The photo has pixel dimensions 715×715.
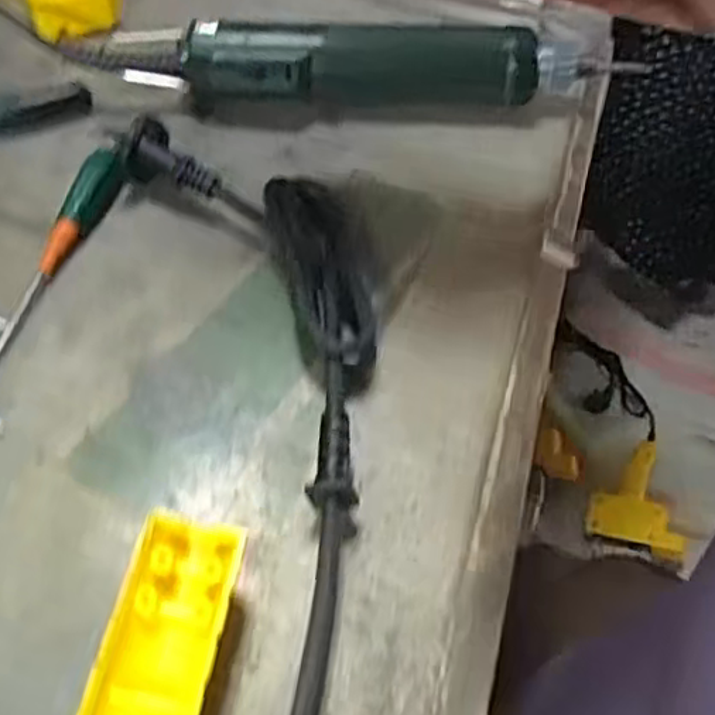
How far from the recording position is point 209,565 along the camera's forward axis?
266mm

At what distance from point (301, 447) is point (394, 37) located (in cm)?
22.9

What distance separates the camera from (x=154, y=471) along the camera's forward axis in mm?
318

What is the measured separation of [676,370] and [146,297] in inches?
48.78

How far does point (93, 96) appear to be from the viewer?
440mm

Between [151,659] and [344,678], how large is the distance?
0.203 feet

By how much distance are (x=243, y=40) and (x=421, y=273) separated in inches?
6.14

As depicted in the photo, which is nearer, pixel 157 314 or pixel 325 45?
pixel 157 314

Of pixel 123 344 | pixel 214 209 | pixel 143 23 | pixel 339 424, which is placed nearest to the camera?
pixel 339 424

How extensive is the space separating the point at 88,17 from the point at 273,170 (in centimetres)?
15.2

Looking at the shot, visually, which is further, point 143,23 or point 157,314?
point 143,23

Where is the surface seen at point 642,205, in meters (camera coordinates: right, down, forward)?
(0.452, -0.241, 1.316)

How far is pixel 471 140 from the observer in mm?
448

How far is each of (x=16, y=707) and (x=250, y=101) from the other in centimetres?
29.8

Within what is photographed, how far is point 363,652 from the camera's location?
0.927ft

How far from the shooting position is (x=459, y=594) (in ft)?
0.984

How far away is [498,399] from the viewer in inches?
13.87

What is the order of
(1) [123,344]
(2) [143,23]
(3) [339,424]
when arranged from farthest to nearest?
(2) [143,23] → (1) [123,344] → (3) [339,424]

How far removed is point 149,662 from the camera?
0.839 feet

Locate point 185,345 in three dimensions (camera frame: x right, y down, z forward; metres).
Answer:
(-0.072, -0.005, 0.353)

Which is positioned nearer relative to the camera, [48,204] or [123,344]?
[123,344]

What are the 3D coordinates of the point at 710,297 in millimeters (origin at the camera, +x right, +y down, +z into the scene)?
(626, -107, 1482)

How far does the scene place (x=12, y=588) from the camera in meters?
0.287
